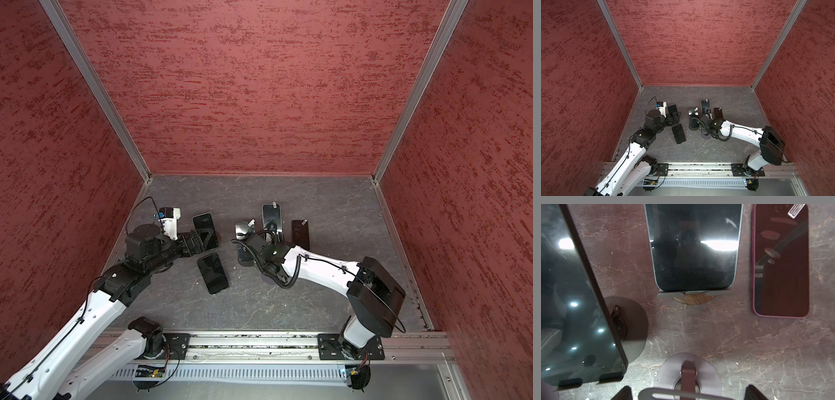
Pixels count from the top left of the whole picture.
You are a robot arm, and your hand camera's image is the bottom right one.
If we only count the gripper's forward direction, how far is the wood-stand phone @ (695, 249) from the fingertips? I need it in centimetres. The wood-stand phone @ (695, 249) is 5.9 cm ahead.
